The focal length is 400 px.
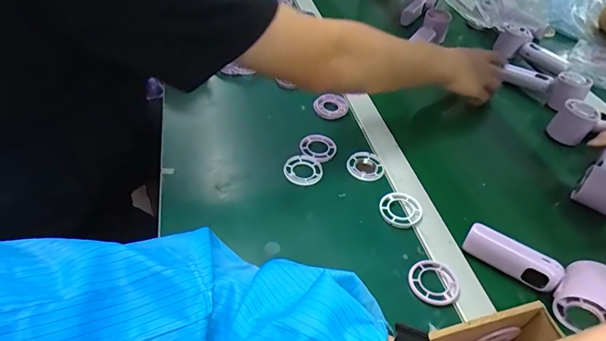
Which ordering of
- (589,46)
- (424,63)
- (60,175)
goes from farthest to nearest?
(589,46)
(60,175)
(424,63)

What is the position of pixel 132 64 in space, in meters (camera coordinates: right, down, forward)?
(-0.190, -0.118, 0.444)

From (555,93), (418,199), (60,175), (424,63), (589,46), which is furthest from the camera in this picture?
(589,46)

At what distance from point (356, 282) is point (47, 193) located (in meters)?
0.614

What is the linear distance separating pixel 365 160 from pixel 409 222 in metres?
0.119

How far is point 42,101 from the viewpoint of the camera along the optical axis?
0.487 meters

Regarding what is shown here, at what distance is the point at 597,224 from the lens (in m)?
0.548

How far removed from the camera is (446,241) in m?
0.486

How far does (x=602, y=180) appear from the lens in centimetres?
52.7

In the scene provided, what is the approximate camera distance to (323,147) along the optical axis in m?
0.601

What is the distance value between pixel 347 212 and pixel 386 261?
8.2 cm

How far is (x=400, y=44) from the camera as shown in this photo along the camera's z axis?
20.65 inches

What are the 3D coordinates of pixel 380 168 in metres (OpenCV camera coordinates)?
(0.110, -0.003, 0.569)

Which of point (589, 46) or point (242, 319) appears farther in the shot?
point (589, 46)

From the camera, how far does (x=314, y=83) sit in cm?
48.8

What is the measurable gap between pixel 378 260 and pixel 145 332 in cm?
28.4

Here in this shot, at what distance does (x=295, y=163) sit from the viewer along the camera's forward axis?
1.844 feet

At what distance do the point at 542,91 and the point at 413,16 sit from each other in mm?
360

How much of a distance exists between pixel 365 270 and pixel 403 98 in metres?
0.406

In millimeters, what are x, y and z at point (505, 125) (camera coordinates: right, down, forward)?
(404, -89, 792)

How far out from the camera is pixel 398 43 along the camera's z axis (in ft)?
1.710

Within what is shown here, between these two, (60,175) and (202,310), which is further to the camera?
(60,175)
